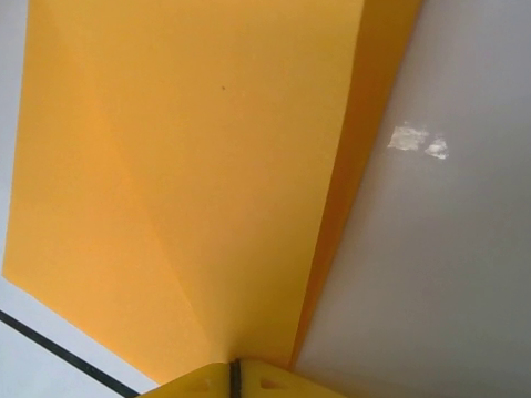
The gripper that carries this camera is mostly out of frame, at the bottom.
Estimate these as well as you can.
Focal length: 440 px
Move the end effector until it points at the orange-yellow paper sheet located at column 194, row 82 — how far in each direction, sideways and vertical?

left by 0.9 centimeters, up by 5.9 centimeters

Would the orange-yellow paper sheet located at column 194, row 82 remain out ahead of the end effector after it moves 3.9 centimeters forward? Yes or no?

no

